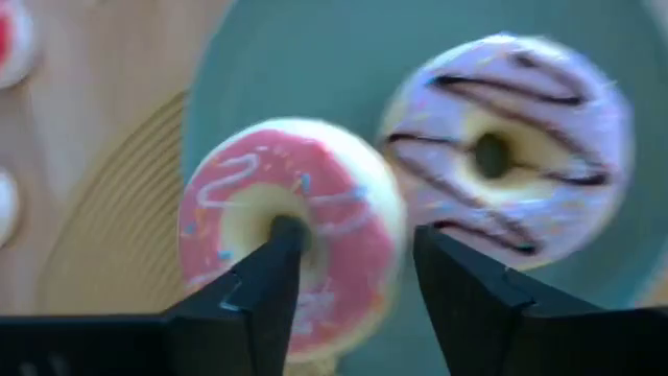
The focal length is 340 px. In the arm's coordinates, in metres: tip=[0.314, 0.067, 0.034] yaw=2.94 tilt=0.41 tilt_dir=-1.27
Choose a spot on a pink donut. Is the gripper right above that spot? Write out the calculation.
Pink donut: at (287, 226)
Where the gripper would land: (365, 246)
Gap right in the image ≈ -0.024 m
Gap up in the image ≈ 0.006 m
Image right, in the arm's axes = (cos(yaw), sin(yaw)) = (cos(2.94), sin(2.94)) = (-0.980, 0.200)
Image up, in the arm's axes = (-sin(yaw), cos(yaw)) = (-0.200, -0.980)
Move = gap right * image right + gap up * image up = -0.024 * (-0.980, 0.200) + 0.006 * (-0.200, -0.980) = (0.022, -0.011) m
New position = tip + move = (0.314, 0.067) + (0.022, -0.011) = (0.336, 0.056) m
Distance to move = sqrt(0.022^2 + (-0.011)^2) = 0.025 m
Lined up (within 0.02 m)? 0.025 >= 0.02, so no
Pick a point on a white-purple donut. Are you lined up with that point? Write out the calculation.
White-purple donut: at (513, 146)
Where the gripper would land: (365, 246)
Gap right in the image ≈ 0.049 m
Gap up in the image ≈ 0.034 m
Image right, in the arm's axes = (cos(yaw), sin(yaw)) = (cos(2.94), sin(2.94)) = (-0.980, 0.200)
Image up, in the arm's axes = (-sin(yaw), cos(yaw)) = (-0.200, -0.980)
Move = gap right * image right + gap up * image up = 0.049 * (-0.980, 0.200) + 0.034 * (-0.200, -0.980) = (-0.055, -0.024) m
New position = tip + move = (0.314, 0.067) + (-0.055, -0.024) = (0.259, 0.043) m
Distance to move = sqrt((-0.055)^2 + (-0.024)^2) = 0.060 m
Lined up (within 0.02 m)? 0.060 >= 0.02, so no
